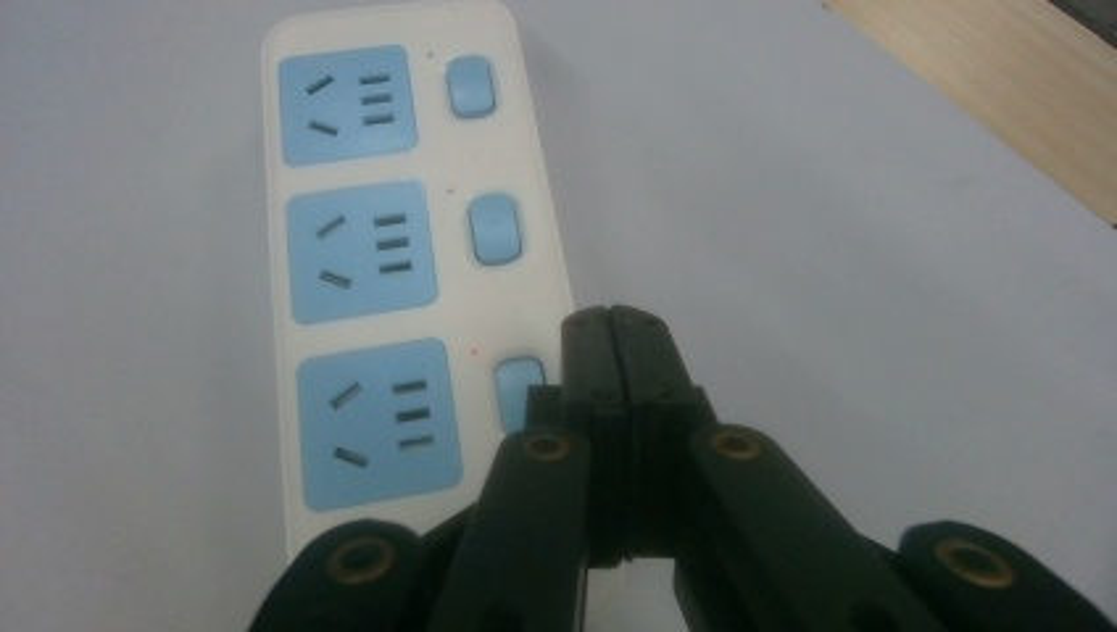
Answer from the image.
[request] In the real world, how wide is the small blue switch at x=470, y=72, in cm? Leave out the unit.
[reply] 1.1
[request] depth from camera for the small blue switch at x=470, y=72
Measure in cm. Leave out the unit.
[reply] 15.3
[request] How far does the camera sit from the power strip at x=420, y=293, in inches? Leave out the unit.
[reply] 5.4
